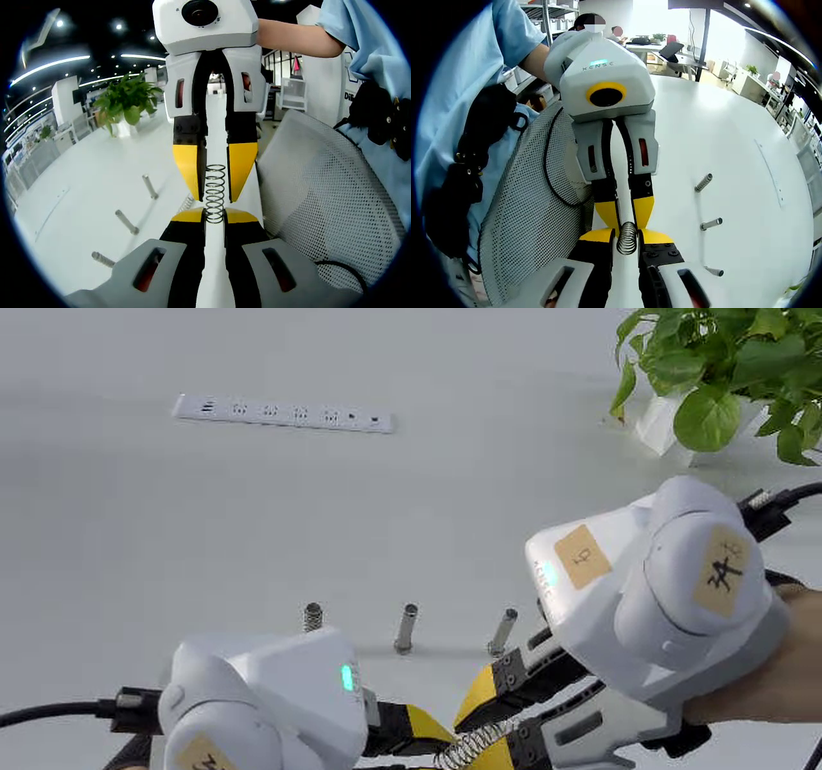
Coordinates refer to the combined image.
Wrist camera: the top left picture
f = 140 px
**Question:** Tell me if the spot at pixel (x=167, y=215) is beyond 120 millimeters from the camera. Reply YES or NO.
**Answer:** YES

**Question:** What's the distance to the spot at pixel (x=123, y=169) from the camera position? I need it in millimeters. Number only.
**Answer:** 341

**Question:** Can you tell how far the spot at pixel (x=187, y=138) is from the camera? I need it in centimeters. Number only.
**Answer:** 9.9

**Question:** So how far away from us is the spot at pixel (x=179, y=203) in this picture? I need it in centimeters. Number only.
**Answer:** 23.7

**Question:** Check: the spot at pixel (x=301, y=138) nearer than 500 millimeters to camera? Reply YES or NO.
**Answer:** YES

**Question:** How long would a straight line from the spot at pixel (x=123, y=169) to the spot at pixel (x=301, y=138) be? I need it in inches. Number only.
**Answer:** 17.8

